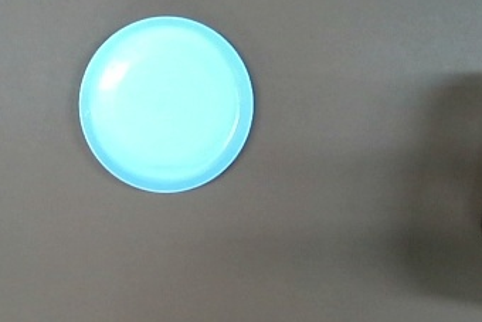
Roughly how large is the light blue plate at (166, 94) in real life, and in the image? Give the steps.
True size: about 18.5 cm
Edge pixels: (166, 17), (166, 192)
Apparent size = 192 - 17 = 175 px
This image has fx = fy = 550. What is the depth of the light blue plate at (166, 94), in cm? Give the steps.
Distance = focal length * true size / apparent size = 550 * 18.5 / 175 = 58.1 cm
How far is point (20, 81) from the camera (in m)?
0.602
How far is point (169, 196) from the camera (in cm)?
61.9
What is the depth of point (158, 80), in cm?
59.1
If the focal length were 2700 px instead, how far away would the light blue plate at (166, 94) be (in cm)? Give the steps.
Distance = focal length * true size / apparent size = 2700 * 18.5 / 175 = 285.4 cm
